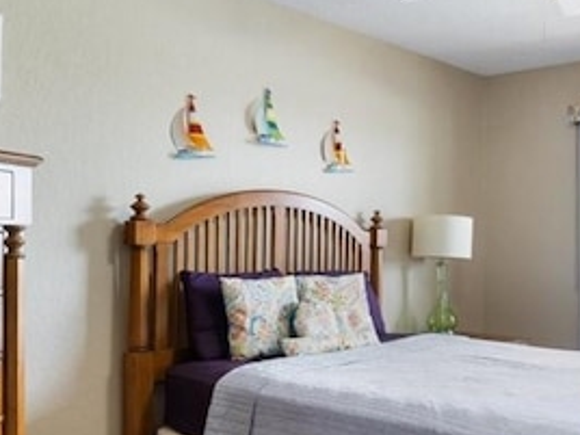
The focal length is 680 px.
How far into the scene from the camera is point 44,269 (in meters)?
3.00

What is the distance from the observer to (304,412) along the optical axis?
2379 millimetres

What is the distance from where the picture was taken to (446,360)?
295cm

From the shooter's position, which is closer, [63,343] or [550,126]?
[63,343]

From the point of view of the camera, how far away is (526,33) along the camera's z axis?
4.02 meters

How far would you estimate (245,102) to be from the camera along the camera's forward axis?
12.1 ft

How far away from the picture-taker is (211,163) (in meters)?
3.55

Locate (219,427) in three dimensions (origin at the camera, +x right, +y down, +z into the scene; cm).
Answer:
(-25, 81, 267)

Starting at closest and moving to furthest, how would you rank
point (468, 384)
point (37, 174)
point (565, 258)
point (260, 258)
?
point (468, 384) < point (37, 174) < point (260, 258) < point (565, 258)

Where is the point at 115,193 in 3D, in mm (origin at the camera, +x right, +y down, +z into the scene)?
(-733, -97, 3228)

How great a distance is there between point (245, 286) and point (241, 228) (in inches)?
18.3

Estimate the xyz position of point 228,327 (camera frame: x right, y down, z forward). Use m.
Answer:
(-0.26, 0.50, 3.15)

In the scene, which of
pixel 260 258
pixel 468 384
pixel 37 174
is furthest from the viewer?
pixel 260 258

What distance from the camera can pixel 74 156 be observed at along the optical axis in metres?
3.11

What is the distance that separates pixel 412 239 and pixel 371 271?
1.50 feet

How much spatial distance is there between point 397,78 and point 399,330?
1.67 metres

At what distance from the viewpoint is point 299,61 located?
12.9 ft

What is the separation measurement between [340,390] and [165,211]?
4.57 feet

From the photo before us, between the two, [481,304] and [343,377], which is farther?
[481,304]

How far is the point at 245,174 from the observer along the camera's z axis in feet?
12.1

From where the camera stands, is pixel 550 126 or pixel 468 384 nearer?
pixel 468 384

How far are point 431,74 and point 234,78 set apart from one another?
1.70 m

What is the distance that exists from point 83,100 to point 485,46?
8.29ft
